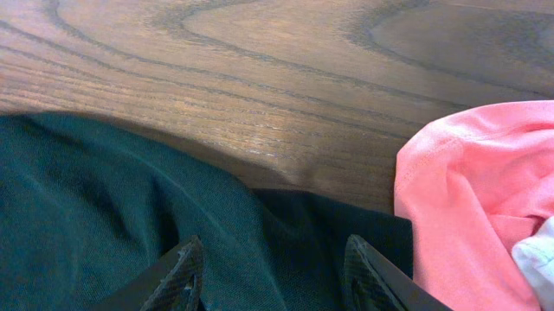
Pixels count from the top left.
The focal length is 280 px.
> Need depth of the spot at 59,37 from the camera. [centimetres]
About 21.3 centimetres
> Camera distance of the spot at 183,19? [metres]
About 0.203 metres
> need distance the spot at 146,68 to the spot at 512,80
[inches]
About 9.1 inches
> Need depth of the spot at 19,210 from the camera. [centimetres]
About 17.7 centimetres
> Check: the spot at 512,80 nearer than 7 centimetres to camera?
No
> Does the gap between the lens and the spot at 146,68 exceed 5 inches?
Yes
